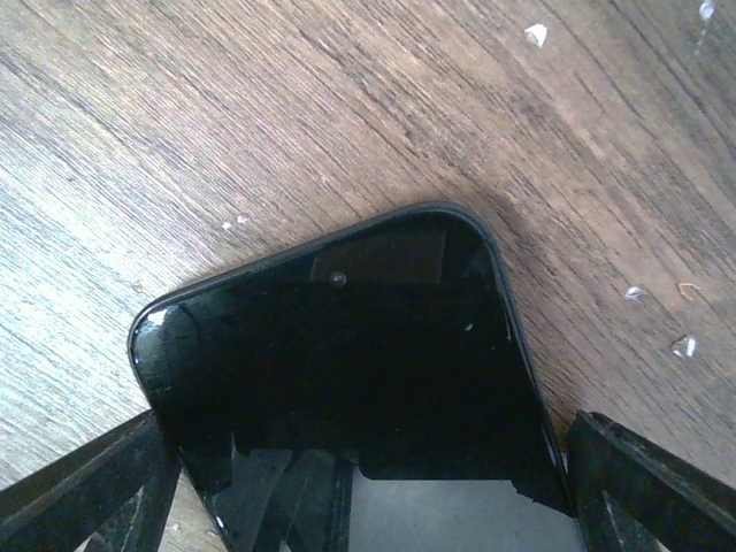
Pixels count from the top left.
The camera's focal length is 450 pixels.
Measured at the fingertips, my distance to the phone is two centimetres.
